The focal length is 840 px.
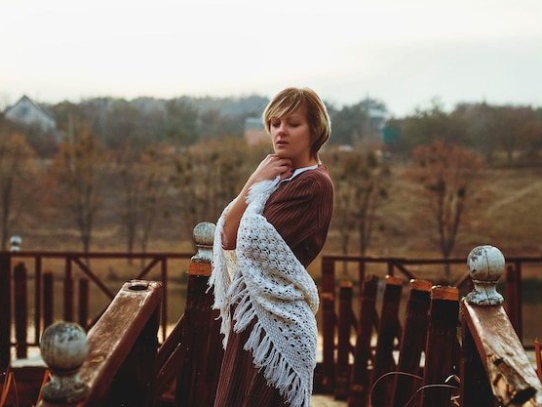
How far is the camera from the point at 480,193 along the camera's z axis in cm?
1471

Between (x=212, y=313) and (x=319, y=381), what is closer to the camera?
(x=212, y=313)

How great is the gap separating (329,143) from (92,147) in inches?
168

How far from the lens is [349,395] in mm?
4754

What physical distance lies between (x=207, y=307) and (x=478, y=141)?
13136 millimetres

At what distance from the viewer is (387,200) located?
14.7 meters

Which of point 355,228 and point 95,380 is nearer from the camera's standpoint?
point 95,380

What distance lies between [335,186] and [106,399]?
12.4 meters

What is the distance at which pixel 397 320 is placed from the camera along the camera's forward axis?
400cm

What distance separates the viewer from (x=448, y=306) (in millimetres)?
2531

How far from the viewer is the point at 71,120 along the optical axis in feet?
50.0

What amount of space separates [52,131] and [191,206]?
283 centimetres

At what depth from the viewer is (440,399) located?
2.55m

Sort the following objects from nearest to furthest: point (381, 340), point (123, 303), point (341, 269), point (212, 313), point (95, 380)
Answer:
point (95, 380) → point (123, 303) → point (212, 313) → point (381, 340) → point (341, 269)

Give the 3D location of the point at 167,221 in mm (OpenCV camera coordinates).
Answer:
(-1878, 317, 15180)

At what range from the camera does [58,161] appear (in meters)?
14.9

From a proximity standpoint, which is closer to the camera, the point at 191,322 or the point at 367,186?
the point at 191,322

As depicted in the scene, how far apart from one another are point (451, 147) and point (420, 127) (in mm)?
726

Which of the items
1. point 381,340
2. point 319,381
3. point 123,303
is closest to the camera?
point 123,303

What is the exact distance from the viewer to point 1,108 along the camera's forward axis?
14546 mm

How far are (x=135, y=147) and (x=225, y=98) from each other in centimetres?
189

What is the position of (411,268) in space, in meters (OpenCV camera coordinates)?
(2.40, 1.11, 14.25)

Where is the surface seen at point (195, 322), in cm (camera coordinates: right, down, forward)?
(-26, 41, 290)
